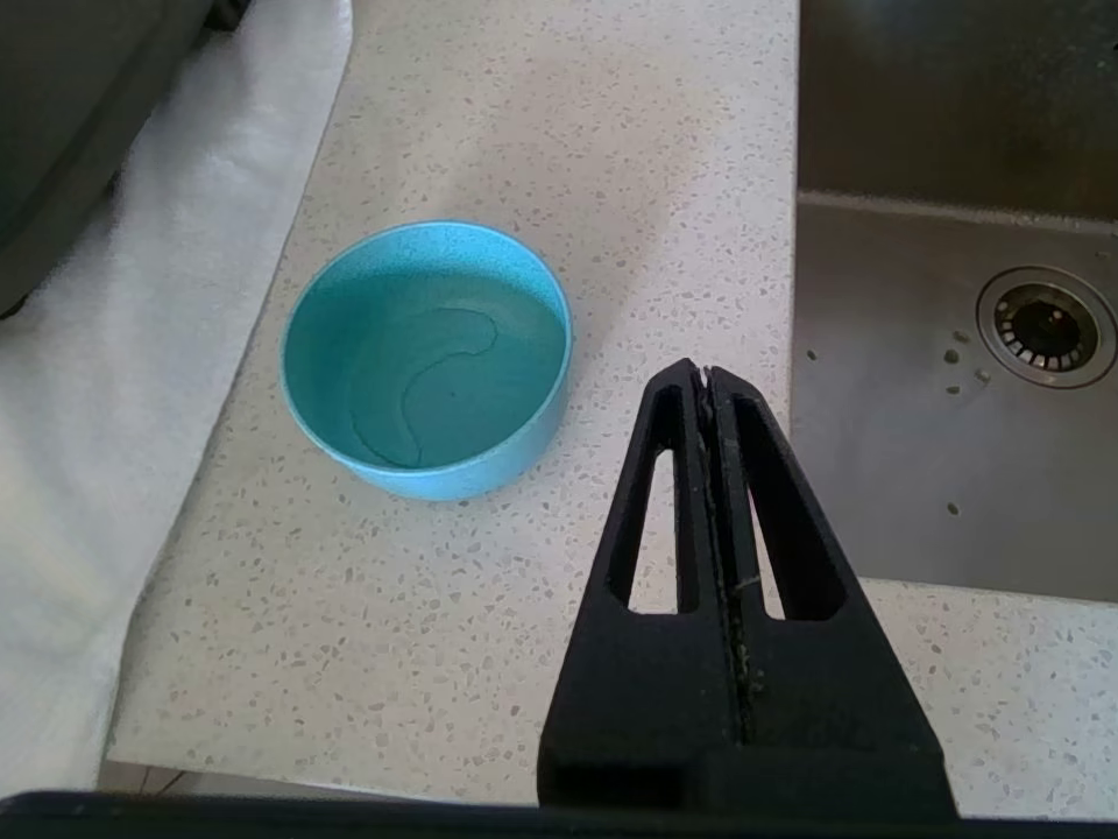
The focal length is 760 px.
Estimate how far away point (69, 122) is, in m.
0.303
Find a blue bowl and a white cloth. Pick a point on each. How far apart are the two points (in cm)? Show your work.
Blue bowl: at (425, 357), depth ≈ 34.2 cm
White cloth: at (1, 501), depth ≈ 31.6 cm
Offset in the image plane ≈ 18.4 cm
Depth offset = 34.2 - 31.6 = 2.6 cm
Straight-line distance = sqrt(offset in the image plane^2 + depth offset^2) = sqrt(18.4^2 + 2.6^2) = 18.6 cm
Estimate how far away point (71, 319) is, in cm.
34.7
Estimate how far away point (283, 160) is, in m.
0.397
